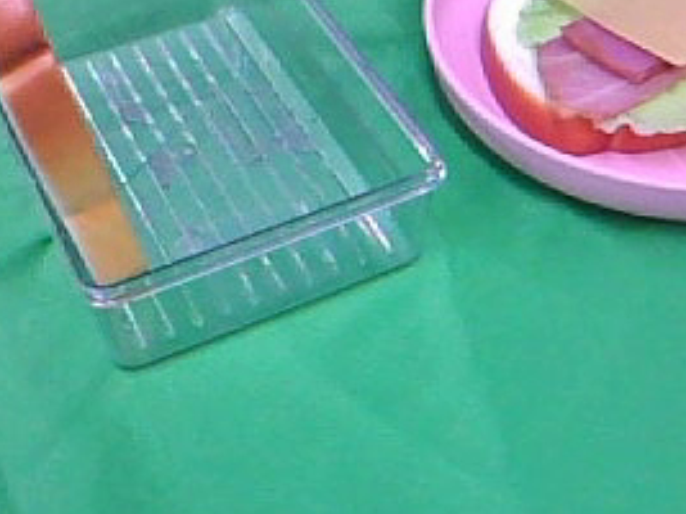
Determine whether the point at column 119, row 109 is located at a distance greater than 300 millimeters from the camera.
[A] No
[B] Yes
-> B
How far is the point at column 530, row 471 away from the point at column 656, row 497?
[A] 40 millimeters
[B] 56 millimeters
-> A
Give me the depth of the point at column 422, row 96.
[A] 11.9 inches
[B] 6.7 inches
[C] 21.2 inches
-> C
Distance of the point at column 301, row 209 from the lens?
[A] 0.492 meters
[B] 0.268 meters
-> A
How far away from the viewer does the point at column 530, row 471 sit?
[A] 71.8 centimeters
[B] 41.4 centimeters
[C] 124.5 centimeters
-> B
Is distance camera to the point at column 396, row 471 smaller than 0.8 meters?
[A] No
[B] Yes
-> B
